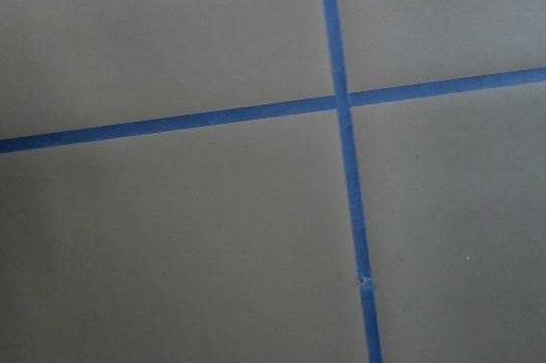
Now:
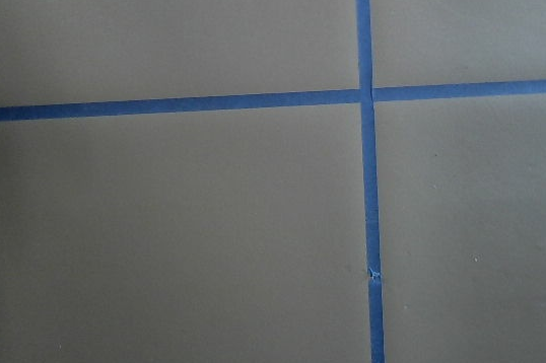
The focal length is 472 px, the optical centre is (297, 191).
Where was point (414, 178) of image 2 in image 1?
[398, 181]
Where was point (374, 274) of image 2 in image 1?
[365, 279]
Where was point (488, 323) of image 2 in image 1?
[486, 322]
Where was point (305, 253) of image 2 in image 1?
[294, 264]
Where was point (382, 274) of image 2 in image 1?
[373, 279]
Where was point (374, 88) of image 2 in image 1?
[350, 93]
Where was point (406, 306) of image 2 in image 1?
[400, 310]
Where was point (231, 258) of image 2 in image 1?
[221, 273]
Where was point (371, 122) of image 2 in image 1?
[350, 127]
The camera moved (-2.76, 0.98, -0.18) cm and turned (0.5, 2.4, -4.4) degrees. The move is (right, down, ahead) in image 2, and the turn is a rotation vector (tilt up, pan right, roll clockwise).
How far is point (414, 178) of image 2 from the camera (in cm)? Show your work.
Same point in image 1: (398, 181)
Lens distortion: small
Without the rotation = (398, 181) rotated by (-0.5, -2.4, 4.4) degrees = (378, 192)
Disparity in x = 378 - 414 = -36 px
Pixels from centre = 378 - 297 = 81 px
Depth = (focal length * move right - pixels from centre * move ahead) / disparity = (472 * (-2.76) - 81 * (-0.18)) / (-36) = (-1302.72 - (-14.58)) / (-36) = -1288.14 / (-36) = 35.8 cm
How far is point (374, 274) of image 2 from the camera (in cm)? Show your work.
Same point in image 1: (365, 279)
Lens distortion: small
Without the rotation = (365, 279) rotated by (-0.5, -2.4, 4.4) degrees = (338, 287)
Disparity in x = 338 - 374 = -36 px
Pixels from centre = 338 - 297 = 41 px
Depth = (focal length * move right - pixels from centre * move ahead) / disparity = (472 * (-2.76) - 41 * (-0.18)) / (-36) = (-1302.72 - (-7.38)) / (-36) = -1295.34 / (-36) = 36.0 cm
